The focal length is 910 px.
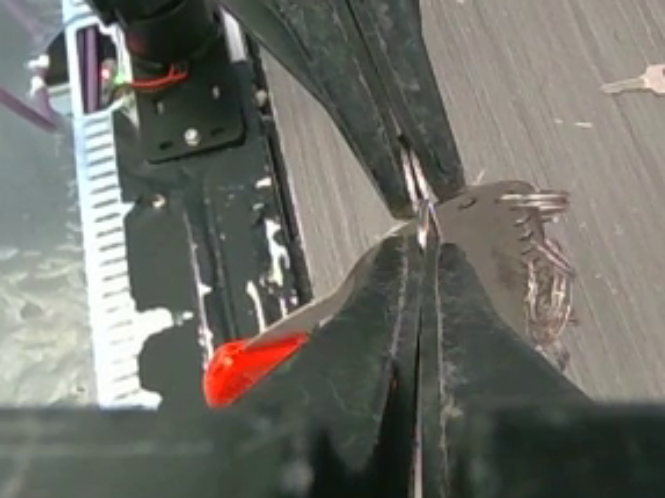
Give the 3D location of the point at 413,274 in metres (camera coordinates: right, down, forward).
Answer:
(0.011, 0.003, 0.125)

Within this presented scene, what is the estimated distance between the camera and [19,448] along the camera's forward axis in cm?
3.6

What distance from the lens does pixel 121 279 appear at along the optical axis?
23.60 inches

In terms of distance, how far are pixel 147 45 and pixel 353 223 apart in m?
0.187

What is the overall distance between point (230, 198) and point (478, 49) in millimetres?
200

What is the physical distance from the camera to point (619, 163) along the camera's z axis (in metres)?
0.574

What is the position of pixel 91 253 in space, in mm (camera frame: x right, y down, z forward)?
(-153, 2, 610)

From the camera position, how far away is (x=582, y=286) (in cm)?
54.7

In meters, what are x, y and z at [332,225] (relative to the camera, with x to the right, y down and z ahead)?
(0.001, -0.016, 0.592)

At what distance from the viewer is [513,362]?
0.092 m

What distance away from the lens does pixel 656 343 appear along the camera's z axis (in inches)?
20.72

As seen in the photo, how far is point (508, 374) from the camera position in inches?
3.50

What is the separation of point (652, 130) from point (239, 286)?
28.5 cm

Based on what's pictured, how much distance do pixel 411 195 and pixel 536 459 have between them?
12.5 centimetres

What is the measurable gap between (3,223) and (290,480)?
62.5 centimetres

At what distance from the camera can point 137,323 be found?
0.586m

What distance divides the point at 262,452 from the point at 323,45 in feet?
0.378

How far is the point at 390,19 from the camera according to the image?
0.146m
